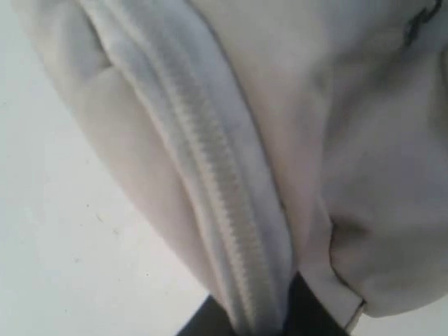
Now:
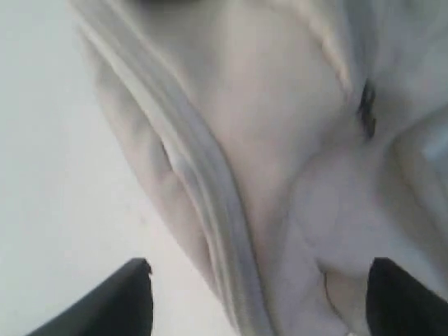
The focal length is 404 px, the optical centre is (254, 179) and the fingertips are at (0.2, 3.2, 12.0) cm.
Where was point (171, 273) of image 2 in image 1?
[148, 275]
